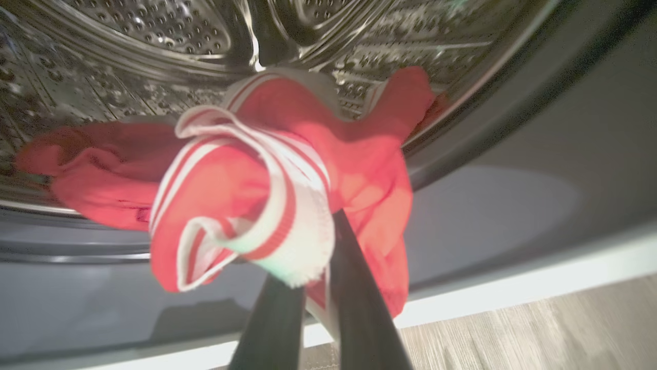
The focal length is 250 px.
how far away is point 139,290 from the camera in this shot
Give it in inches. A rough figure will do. Roughly 6 in from the viewpoint.
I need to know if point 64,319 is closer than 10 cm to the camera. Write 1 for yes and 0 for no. 0
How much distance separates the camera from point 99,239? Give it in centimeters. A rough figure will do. 16 cm.
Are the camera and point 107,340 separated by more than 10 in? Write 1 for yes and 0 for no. 0
